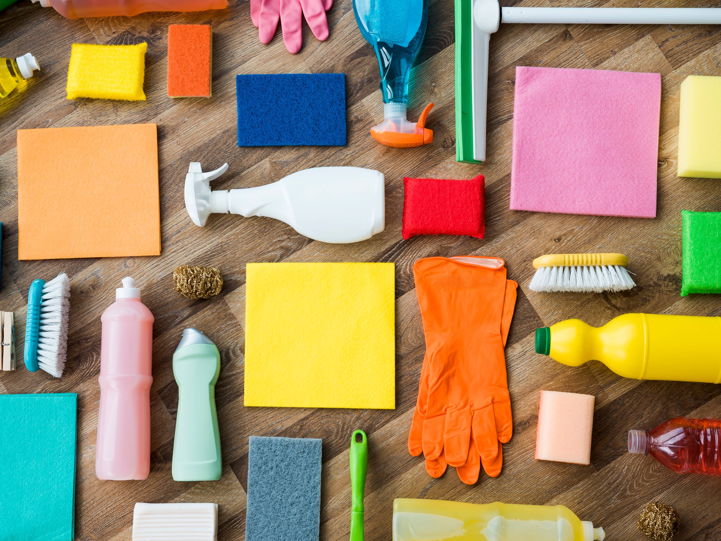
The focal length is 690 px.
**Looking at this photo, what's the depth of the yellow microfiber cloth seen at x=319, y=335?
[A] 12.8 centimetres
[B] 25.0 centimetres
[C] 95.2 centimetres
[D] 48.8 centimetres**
[C] 95.2 centimetres

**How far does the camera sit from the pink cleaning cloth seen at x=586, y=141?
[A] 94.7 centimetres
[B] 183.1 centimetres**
[A] 94.7 centimetres

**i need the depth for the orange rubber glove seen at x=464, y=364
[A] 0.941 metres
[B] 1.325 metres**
[A] 0.941 metres

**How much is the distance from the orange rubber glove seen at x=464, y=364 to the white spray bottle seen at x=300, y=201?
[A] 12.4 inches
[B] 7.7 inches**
[A] 12.4 inches

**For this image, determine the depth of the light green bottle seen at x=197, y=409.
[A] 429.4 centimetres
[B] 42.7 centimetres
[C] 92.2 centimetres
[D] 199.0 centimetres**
[C] 92.2 centimetres

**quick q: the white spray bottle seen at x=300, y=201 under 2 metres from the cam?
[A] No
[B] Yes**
[B] Yes

